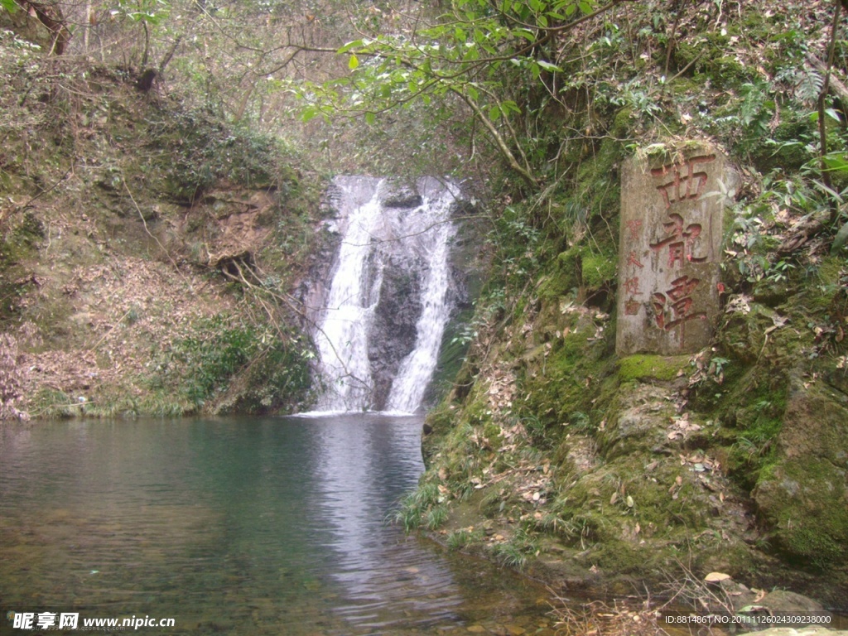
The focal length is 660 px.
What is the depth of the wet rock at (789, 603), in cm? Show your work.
Endpoints: (753, 602), (818, 602)
True size: about 31.1 cm
Apparent size = 818 - 753 = 65 px
Depth = focal length * true size / apparent size = 660 * 31.1 / 65 = 315.8 cm
